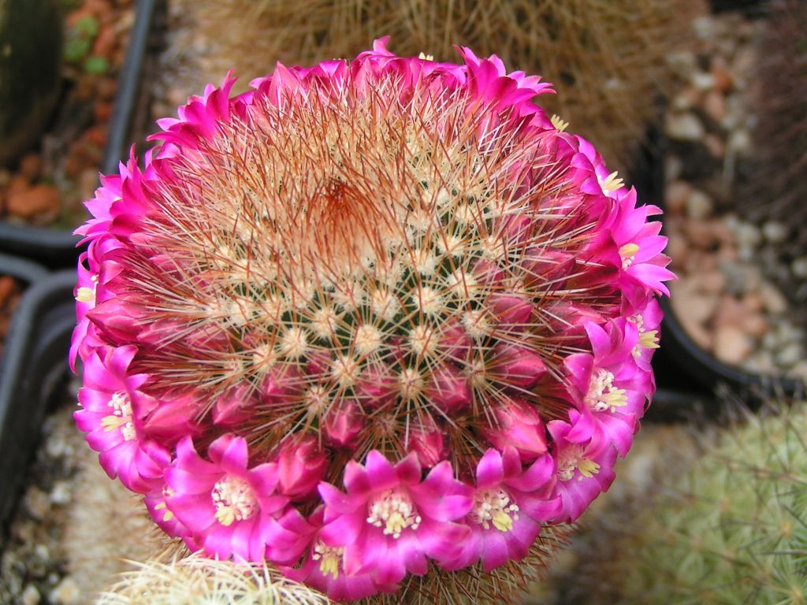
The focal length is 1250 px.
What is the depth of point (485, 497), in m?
0.173
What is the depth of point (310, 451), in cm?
17.3
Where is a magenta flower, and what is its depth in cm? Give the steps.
Position in the image: (394, 517)
Edges: (323, 527), (470, 507)
Span in the image = √((470 - 323)² + (527 - 507)²) = 148 px
Real span ≈ 2.0 cm
Depth = focal length × real span / span in the image = 1250 × 2.0 / 148 = 16.9 cm
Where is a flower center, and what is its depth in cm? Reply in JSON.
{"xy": [393, 513], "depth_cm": 16.7}
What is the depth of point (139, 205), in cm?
19.4
